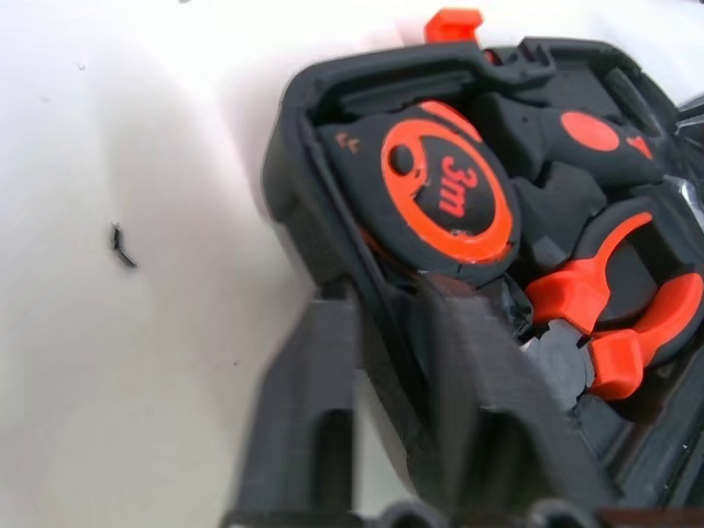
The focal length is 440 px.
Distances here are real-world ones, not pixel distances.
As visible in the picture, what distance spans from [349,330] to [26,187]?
7.8cm

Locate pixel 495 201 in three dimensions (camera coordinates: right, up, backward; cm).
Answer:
(4.1, 1.9, -12.4)

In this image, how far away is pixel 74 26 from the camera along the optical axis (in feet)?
0.360

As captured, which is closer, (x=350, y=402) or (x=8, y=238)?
(x=350, y=402)

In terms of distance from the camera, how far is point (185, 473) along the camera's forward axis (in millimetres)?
88

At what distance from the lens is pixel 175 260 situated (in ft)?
0.332

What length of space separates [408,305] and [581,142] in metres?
0.106

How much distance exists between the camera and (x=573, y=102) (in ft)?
0.582

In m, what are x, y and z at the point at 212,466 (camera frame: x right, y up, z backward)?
(-0.029, -0.042, -0.090)

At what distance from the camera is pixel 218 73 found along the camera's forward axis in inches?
5.01

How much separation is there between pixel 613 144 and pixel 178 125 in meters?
0.153

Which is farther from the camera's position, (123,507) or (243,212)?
(243,212)

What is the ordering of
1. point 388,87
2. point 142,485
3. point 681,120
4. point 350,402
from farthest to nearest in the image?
1. point 681,120
2. point 388,87
3. point 142,485
4. point 350,402

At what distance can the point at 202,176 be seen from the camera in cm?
11.3

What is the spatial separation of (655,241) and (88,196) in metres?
0.173

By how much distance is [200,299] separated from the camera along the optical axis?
0.100 meters

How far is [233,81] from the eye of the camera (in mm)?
129

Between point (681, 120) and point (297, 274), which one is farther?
point (681, 120)

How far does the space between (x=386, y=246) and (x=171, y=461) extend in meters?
0.065

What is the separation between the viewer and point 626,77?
0.204m

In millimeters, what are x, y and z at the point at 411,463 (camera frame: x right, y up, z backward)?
(14, -45, -99)

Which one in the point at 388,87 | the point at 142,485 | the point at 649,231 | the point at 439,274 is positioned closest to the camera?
the point at 142,485

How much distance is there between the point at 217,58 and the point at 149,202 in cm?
5.5
